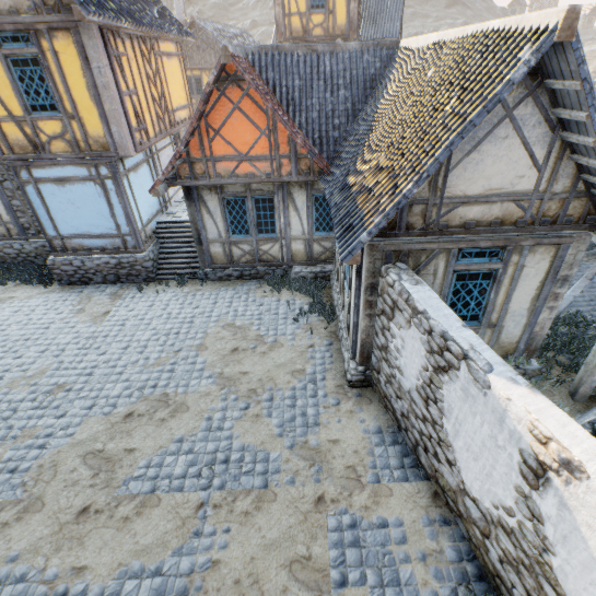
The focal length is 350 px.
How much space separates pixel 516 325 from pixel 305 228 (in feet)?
21.9

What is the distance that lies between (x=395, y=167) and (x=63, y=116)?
9.31 metres

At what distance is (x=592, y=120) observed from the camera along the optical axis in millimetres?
4679

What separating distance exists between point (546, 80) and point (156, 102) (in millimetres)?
11755

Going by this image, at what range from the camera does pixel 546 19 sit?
14.2ft

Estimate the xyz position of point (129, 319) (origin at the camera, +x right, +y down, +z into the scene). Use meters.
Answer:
(-5.00, 0.68, 10.57)

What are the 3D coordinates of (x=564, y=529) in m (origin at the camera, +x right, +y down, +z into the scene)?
(2.70, 2.35, 3.33)

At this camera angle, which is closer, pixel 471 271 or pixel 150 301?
pixel 471 271

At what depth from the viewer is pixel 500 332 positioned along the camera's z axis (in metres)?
7.37

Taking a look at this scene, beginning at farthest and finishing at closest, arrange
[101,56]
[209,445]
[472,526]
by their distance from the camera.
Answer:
1. [101,56]
2. [209,445]
3. [472,526]

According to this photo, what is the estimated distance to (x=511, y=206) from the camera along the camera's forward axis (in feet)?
20.0

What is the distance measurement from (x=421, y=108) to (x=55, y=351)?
10383 mm

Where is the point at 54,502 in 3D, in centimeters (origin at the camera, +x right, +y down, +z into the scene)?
(-423, 357, 602)

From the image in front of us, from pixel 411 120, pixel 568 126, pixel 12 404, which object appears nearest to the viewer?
pixel 568 126

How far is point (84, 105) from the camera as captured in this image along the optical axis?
9891mm

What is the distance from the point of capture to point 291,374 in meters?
8.32

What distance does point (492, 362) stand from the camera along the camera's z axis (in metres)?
4.28

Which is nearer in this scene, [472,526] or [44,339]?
[472,526]

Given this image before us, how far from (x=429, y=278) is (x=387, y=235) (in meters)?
1.20

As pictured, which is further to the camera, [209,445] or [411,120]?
[209,445]

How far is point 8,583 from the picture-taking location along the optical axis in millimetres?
5038

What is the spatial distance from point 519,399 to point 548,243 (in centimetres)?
377

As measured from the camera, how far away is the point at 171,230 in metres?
13.2
